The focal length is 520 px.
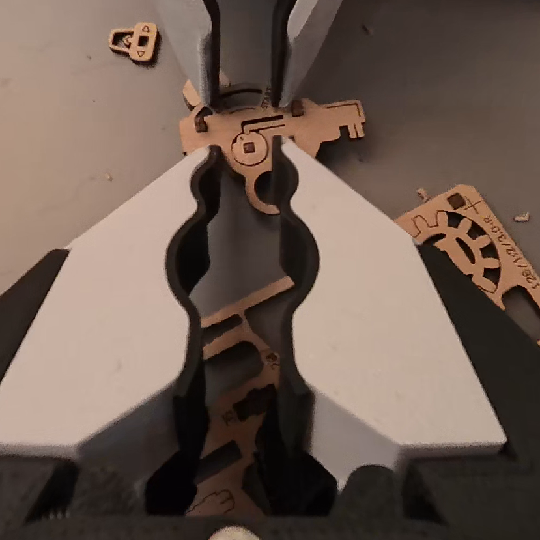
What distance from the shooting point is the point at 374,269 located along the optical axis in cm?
9.2

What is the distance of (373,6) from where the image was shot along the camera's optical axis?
0.570ft

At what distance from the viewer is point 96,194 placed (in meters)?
0.160

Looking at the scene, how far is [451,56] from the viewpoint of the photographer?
171 mm

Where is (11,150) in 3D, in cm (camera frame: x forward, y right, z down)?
(16.1, -8.3, -3.9)

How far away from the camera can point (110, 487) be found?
0.206ft

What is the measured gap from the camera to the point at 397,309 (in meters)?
0.085

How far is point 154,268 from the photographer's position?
0.298ft

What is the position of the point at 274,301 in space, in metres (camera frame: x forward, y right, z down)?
(0.155, 0.001, 0.007)

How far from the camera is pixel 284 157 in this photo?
0.396 feet

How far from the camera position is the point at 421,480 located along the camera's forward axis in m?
0.066
